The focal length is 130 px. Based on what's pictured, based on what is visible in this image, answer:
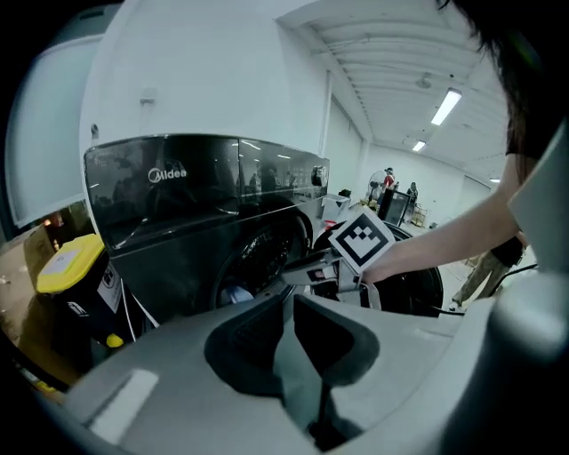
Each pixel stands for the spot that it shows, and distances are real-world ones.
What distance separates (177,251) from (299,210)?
0.939 ft

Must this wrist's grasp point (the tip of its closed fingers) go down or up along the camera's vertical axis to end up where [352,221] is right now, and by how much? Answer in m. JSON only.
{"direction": "up", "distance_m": 0.064}

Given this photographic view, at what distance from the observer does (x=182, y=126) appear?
540 millimetres

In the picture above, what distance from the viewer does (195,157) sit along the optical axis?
0.457 feet

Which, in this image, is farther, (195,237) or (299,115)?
(299,115)

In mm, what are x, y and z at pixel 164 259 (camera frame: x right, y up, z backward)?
(-169, -43, -149)

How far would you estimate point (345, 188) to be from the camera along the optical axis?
3801 millimetres

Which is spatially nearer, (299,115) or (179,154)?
(179,154)

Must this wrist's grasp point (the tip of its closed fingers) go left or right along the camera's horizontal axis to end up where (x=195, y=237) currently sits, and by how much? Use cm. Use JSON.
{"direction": "left", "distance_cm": 13.9}

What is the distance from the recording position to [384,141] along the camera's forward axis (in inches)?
145.09

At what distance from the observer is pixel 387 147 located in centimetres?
367.1

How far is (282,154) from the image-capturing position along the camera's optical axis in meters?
0.25

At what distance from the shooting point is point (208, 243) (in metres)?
0.20

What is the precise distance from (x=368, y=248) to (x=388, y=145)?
583.5 cm

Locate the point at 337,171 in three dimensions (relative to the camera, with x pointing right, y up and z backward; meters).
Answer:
(1.218, 1.356, -2.845)

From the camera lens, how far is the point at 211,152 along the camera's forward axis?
0.15m

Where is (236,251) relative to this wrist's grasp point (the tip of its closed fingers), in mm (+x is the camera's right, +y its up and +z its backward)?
(-100, 10, -141)

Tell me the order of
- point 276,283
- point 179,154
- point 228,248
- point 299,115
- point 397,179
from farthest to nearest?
point 397,179, point 299,115, point 276,283, point 228,248, point 179,154

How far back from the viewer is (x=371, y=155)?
412.6 cm

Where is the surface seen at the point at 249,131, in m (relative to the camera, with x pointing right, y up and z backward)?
(-0.267, 0.744, -0.873)

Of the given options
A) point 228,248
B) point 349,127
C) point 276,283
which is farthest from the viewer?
point 349,127

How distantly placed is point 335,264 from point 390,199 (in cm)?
287.3

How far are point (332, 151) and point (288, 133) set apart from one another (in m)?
1.56

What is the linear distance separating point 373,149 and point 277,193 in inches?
227.44

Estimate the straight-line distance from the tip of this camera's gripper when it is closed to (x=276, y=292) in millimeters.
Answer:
462
